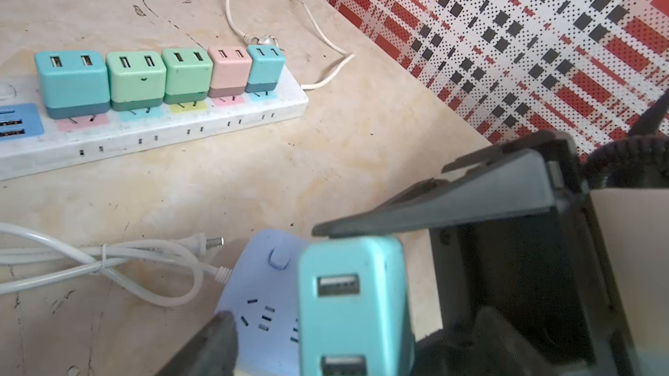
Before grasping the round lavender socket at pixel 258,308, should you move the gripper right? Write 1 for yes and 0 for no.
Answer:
0
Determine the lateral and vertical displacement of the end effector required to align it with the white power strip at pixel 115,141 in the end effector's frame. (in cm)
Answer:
20.4 centimetres left; 3.2 centimetres down.
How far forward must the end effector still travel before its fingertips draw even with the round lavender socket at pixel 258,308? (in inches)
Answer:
Around 4.0 inches.
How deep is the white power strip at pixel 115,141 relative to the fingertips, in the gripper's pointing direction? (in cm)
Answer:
Around 18.8 centimetres.
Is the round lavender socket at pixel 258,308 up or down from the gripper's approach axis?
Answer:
Down.
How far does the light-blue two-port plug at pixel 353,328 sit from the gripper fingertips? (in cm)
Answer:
Around 1.4 centimetres.
